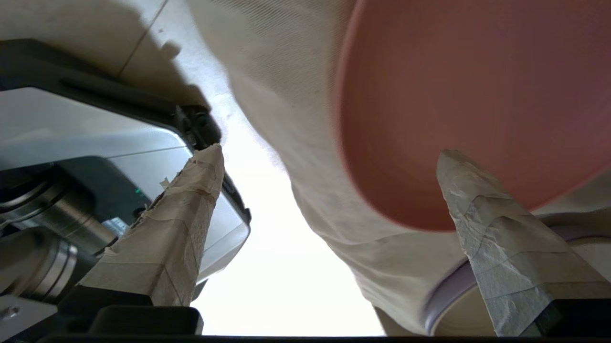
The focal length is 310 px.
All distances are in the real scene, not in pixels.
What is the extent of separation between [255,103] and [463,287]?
0.756 feet

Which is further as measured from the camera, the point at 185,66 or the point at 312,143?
the point at 185,66

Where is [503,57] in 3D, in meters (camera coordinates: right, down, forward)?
(0.094, -0.056, 0.147)

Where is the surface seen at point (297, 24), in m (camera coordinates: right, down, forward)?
(-0.004, -0.058, 0.119)

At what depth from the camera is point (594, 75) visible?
0.160 meters

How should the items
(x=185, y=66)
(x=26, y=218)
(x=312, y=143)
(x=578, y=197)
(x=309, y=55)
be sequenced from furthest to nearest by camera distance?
(x=185, y=66) > (x=26, y=218) > (x=578, y=197) > (x=312, y=143) > (x=309, y=55)

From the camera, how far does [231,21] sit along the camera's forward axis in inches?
4.82

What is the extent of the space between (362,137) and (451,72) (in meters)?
0.052

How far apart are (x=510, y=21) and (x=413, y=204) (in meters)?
0.104

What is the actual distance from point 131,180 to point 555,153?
0.442 meters

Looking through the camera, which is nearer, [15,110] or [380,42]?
[380,42]

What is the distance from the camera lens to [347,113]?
0.470 ft

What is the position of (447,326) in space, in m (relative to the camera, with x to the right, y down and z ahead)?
(0.156, 0.170, 0.341)

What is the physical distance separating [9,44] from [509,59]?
0.602 m

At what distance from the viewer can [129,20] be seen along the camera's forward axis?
1.633 ft

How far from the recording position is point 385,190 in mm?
177

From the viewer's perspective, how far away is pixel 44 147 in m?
0.346

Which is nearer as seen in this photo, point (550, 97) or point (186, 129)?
point (550, 97)

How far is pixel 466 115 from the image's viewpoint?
6.51 inches

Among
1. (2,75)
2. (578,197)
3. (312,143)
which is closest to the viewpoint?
(312,143)

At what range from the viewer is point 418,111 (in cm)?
15.8

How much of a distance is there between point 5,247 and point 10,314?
0.352ft

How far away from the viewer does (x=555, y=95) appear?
0.542 ft
